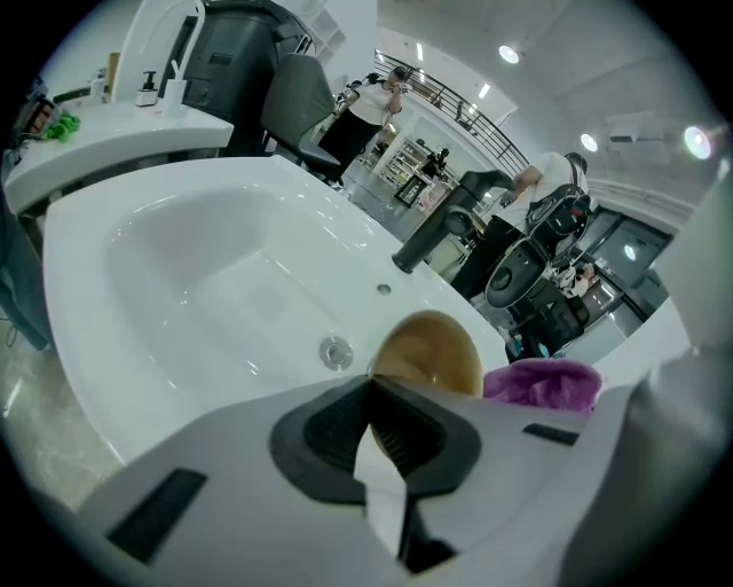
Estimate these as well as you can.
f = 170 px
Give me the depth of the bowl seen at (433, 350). About 140 mm.
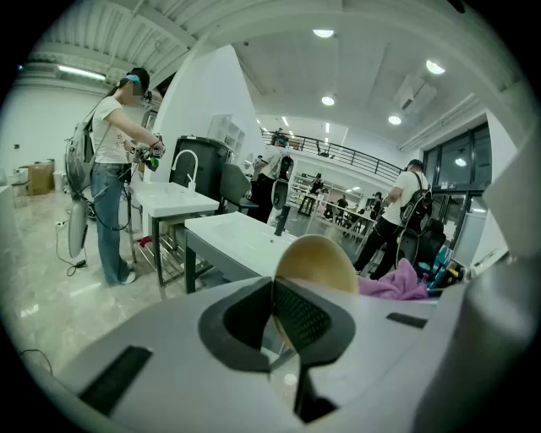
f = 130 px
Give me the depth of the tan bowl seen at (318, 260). About 138 mm.
